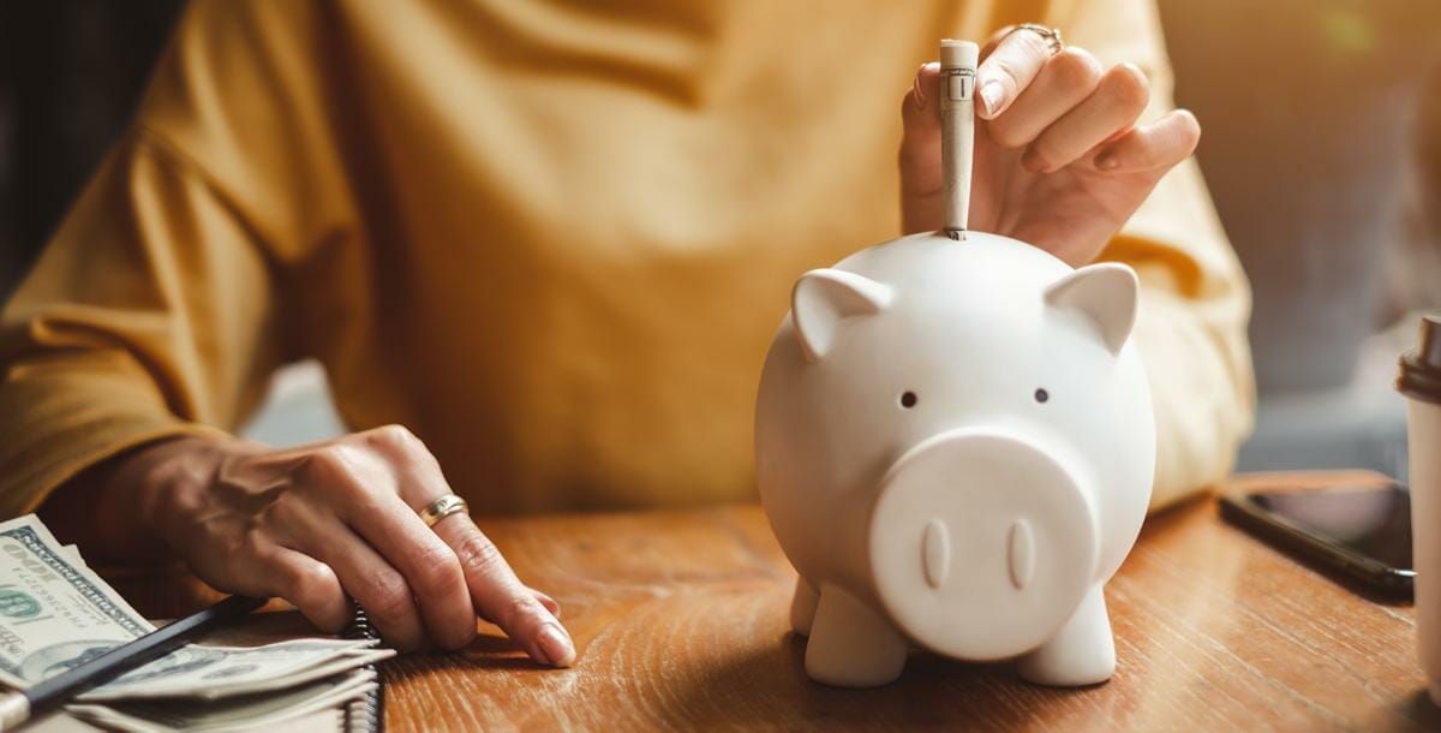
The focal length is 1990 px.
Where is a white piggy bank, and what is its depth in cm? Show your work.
Pixel: (954, 458)
Opposite edges: (945, 653), (972, 232)
Size in the image = √((972 - 945)² + (653 - 232)²) = 422 px
Physical size ≈ 13.9 cm
Distance from the camera = focal length · physical size / size in the image = 1990 · 13.9 / 422 = 65.5 cm
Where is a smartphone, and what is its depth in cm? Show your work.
Pixel: (1335, 530)
Opposite edges: (1220, 498), (1410, 550)
Size in the image = √((1410 - 1220)² + (550 - 498)²) = 197 px
Physical size ≈ 8.7 cm
Distance from the camera = focal length · physical size / size in the image = 1990 · 8.7 / 197 = 87.9 cm
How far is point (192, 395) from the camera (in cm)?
101.4
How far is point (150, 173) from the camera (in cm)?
102.9
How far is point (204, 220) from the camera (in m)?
1.03
